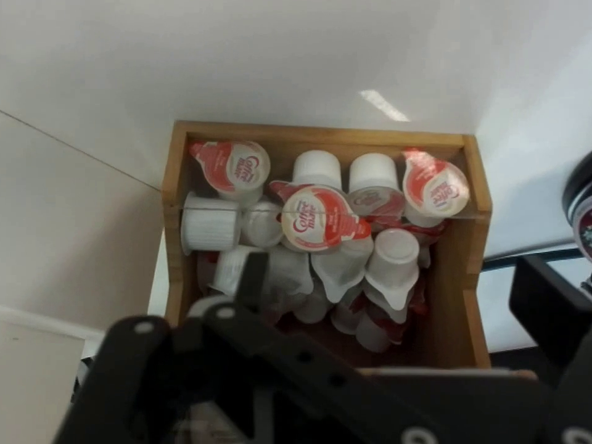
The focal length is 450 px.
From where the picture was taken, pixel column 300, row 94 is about 0.23 m away.
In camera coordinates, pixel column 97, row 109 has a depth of 0.24 m.
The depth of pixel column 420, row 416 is 0.07 m.
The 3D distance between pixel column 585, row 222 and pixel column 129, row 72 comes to 0.25 m.
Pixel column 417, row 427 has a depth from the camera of 0.07 m.
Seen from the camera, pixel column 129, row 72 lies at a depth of 0.22 m.
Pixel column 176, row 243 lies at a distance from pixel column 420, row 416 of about 0.19 m.
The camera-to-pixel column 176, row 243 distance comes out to 0.24 m.
